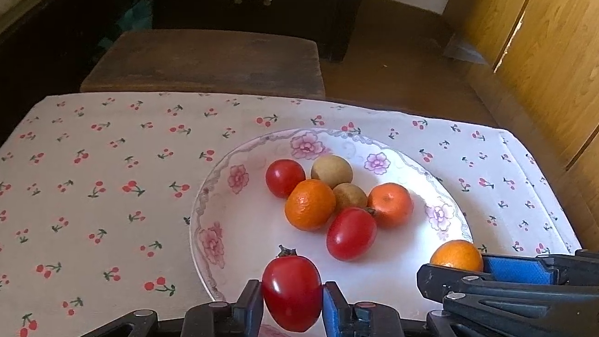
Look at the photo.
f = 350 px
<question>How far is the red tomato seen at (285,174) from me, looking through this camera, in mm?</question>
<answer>Approximately 235mm.</answer>
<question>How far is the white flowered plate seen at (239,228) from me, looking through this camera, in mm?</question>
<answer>Approximately 224mm.</answer>
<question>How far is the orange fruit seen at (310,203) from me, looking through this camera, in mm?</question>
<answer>Approximately 219mm.</answer>
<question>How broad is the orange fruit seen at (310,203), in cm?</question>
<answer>Approximately 2.9cm.</answer>
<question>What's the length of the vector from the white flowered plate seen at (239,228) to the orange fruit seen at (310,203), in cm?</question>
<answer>Approximately 4.9cm.</answer>
